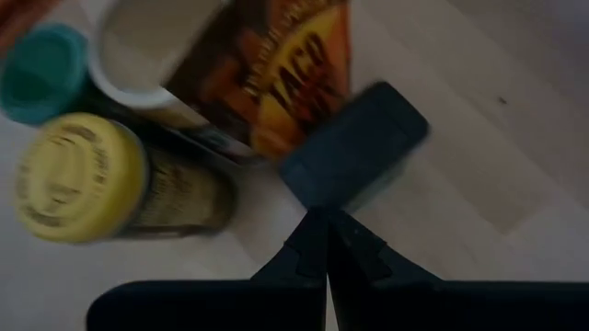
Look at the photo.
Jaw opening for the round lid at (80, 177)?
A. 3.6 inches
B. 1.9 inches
B
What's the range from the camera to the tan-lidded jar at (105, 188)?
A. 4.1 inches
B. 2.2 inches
A
